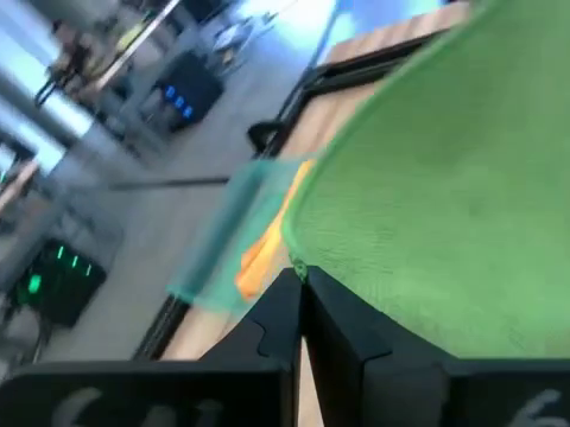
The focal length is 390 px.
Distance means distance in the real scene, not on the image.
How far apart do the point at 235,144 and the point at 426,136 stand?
280.3 centimetres

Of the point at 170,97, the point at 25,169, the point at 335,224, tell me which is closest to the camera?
the point at 335,224

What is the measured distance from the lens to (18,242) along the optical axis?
2578 mm

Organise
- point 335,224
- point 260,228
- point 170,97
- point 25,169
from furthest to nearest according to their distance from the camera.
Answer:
point 170,97
point 25,169
point 260,228
point 335,224

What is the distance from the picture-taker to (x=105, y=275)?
2743 mm

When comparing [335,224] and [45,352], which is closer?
[335,224]

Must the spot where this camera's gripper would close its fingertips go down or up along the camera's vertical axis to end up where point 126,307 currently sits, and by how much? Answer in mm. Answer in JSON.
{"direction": "down", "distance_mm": 575}

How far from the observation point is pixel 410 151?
14.8cm

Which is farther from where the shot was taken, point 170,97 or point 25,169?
point 170,97

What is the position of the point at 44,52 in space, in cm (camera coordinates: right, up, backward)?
(-228.3, 152.8, -350.3)

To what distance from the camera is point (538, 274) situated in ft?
0.50

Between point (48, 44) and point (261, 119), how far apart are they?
2353 mm

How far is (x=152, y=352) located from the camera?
0.57m

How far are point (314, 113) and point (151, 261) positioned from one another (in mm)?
2070

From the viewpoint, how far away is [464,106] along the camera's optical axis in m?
0.15

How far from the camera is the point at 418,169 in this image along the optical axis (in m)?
0.15

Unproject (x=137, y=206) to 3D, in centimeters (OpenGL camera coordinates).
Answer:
(-126.4, 5.6, -321.0)

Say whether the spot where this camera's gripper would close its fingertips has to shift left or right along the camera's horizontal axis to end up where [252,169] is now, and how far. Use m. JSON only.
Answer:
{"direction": "left", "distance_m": 0.062}

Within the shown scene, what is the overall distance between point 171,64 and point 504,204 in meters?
3.56

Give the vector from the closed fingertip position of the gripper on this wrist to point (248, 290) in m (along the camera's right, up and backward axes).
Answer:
(-0.052, -0.079, -0.388)

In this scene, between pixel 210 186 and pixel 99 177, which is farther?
pixel 99 177

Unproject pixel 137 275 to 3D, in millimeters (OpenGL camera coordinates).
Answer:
(-996, -419, -2522)

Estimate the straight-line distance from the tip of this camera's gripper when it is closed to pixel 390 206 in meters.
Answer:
0.05

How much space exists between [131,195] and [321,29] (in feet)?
7.25

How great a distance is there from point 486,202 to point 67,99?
4.05 metres

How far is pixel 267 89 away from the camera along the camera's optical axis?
3130mm

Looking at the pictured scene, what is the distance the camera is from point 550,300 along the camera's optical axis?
6.02 inches
